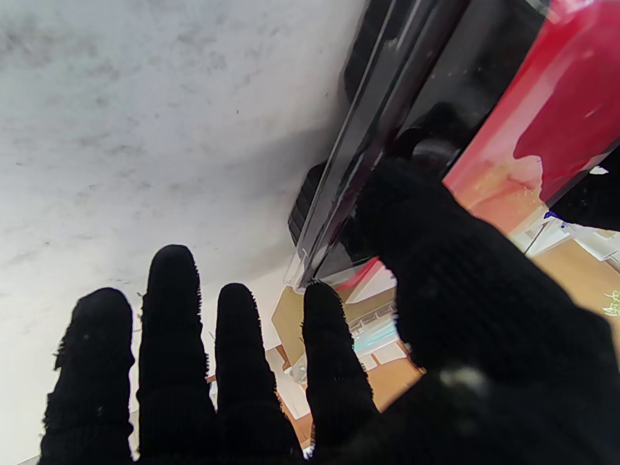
How far back from the lens is the surface at (146, 152)? Tell me briefly.
=> About 11.0 cm from the camera.
I'm wondering how far the surface at (18, 278) is from the surface at (361, 39). Tell me briefly.
=> Roughly 15.0 cm in a straight line.
For this image, is the surface at (107, 81) less than 20 cm away from the camera?
=> Yes.
Quick one: depth of the surface at (195, 239)? Tell me briefly.
=> Close to 16.2 cm.
Could you estimate how far the surface at (115, 196) is from the camera? Tell me briefly.
=> I'd estimate 11.7 cm.
Which one is farther, camera-wise: the surface at (169, 103) or the surface at (361, 39)? Tell me briefly.
=> That would be the surface at (361, 39).
